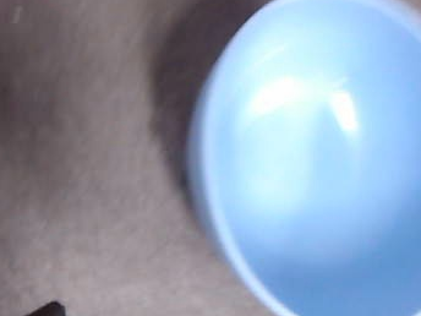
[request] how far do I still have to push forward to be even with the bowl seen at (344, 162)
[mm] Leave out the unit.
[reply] 150
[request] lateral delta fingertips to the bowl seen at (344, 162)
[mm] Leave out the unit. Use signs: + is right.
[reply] 33
